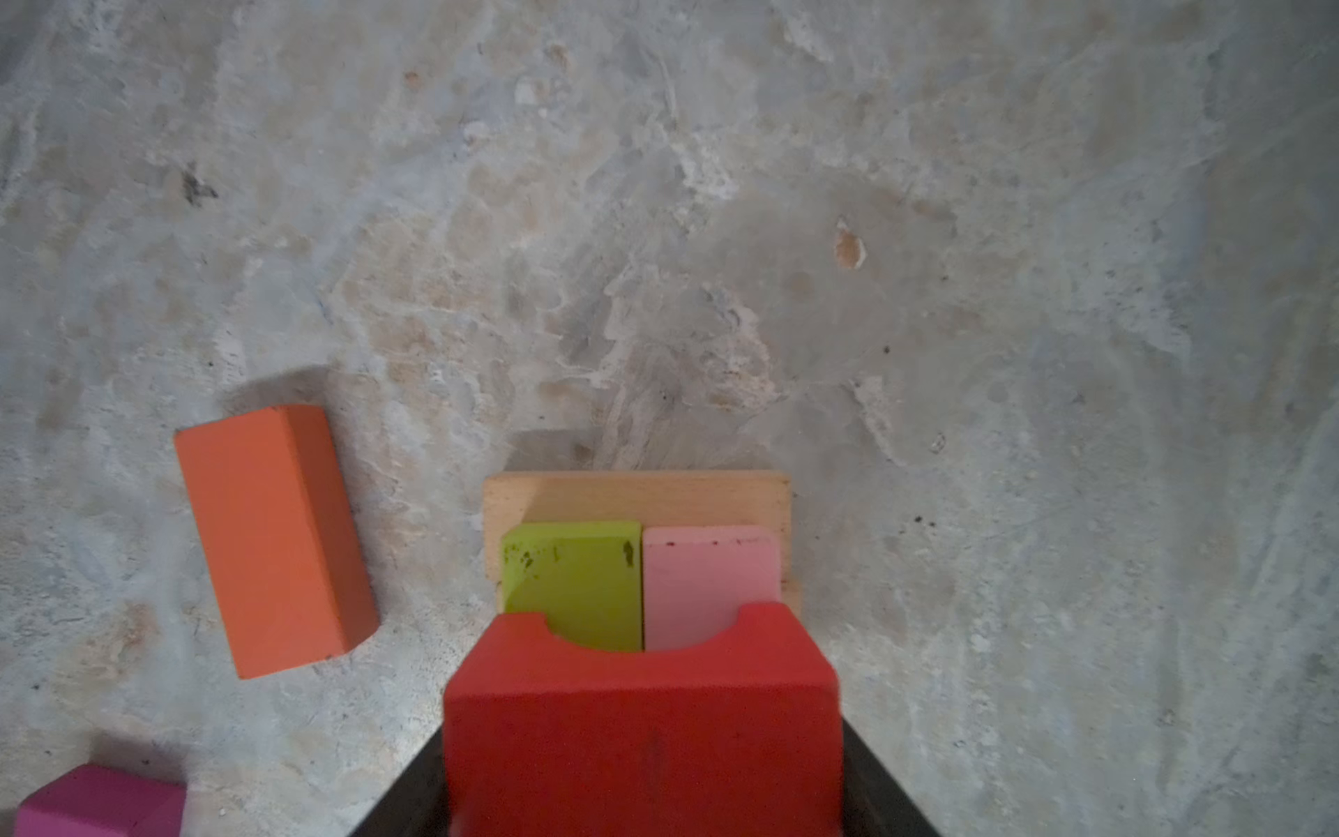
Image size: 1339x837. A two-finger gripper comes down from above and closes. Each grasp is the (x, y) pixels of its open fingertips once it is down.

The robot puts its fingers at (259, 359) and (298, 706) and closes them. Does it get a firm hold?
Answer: Yes

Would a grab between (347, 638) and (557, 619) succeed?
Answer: No

